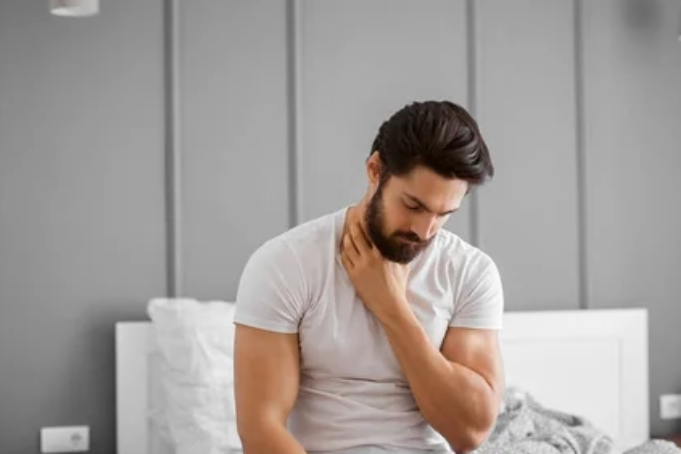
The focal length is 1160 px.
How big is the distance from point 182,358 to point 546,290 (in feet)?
4.53

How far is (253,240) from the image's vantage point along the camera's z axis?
12.9 feet

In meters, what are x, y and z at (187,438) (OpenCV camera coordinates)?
(-0.46, 0.64, 3.53)

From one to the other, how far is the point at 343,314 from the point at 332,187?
201 centimetres

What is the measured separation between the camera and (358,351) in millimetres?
2005

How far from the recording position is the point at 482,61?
4.15 m

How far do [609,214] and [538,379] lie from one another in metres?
0.68

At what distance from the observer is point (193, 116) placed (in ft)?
12.8

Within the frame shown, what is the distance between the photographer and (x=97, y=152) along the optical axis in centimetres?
382

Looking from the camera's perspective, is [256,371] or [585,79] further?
[585,79]

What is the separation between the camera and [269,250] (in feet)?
6.65

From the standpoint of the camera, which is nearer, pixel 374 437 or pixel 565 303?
pixel 374 437

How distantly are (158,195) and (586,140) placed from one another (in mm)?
1559

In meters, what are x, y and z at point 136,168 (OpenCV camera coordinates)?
(-0.67, -0.19, 3.85)

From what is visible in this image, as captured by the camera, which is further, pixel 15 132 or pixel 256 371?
pixel 15 132

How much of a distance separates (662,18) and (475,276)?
2.55m

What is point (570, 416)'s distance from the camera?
3563 mm

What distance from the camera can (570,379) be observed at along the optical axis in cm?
411

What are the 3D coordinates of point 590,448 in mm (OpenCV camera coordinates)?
(701, 622, 3253)

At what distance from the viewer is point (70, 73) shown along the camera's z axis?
12.5ft

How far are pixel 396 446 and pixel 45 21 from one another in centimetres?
230
